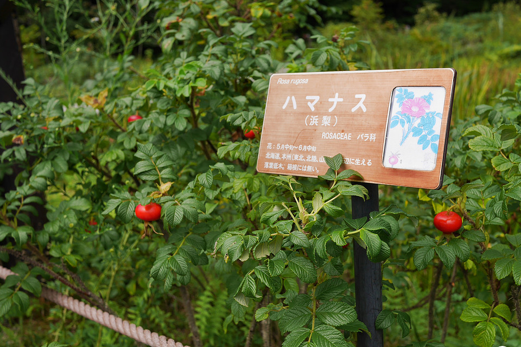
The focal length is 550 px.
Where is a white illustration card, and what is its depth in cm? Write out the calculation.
Position in the image: (414, 127)
Opposite edges: (405, 169), (423, 87)
Apparent size = √((423 - 405)² + (169 - 87)²) = 84 px
Actual size ≈ 8.3 cm
Distance from the camera = focal length · actual size / apparent size = 550 · 8.3 / 84 = 54.3 cm
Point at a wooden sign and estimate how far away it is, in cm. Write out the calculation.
Position in the image: (360, 124)
Opposite edges: (264, 126), (448, 124)
Apparent size = √((448 - 264)² + (126 - 124)²) = 184 px
Actual size ≈ 19.2 cm
Distance from the camera = focal length · actual size / apparent size = 550 · 19.2 / 184 = 57.4 cm
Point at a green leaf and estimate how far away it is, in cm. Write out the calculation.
Position in the image: (336, 313)
Opposite edges: (315, 312), (356, 315)
Apparent size = √((356 - 315)² + (315 - 312)²) = 41 px
Actual size ≈ 3.7 cm
Distance from the camera = focal length · actual size / apparent size = 550 · 3.7 / 41 = 49.6 cm
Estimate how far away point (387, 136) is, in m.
0.56
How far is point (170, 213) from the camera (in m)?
0.57
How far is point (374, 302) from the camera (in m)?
0.58
